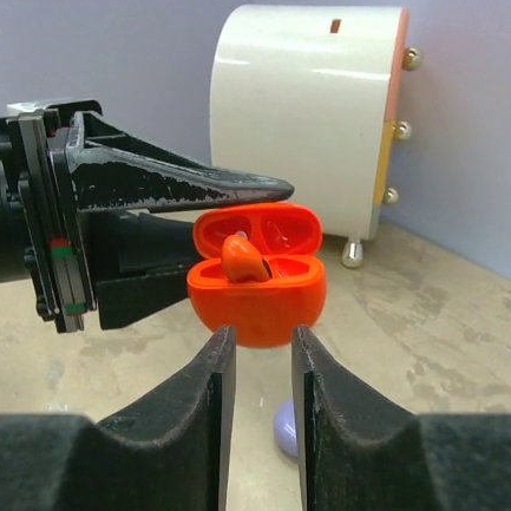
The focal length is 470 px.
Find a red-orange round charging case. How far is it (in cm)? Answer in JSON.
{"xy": [263, 309], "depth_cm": 15.9}
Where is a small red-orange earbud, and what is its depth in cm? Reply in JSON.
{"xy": [242, 261], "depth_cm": 15.3}
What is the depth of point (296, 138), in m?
0.432
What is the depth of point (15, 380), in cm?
38.8
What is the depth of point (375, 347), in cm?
42.7
